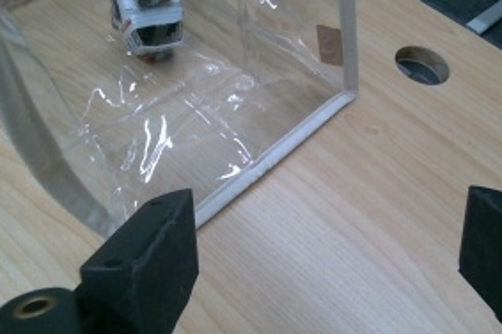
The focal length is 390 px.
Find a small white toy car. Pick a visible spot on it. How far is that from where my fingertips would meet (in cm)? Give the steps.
Where the fingertips would meet: at (327, 212), depth ≈ 11.2 cm
Small white toy car: at (144, 11), depth ≈ 24.7 cm
Ahead = object depth - fingertip depth = 24.7 - 11.2 = 13.5 cm
Right of the fingertips ≈ -10.7 cm
Down from the fingertips ≈ -12.0 cm
Distance = √(ahead² + right² + down²) = √(13.5² + (-10.7)² + (-12.0)²) = 21.0 cm
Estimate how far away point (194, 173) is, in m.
0.24
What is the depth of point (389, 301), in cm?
21.6
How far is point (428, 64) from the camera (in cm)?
34.8
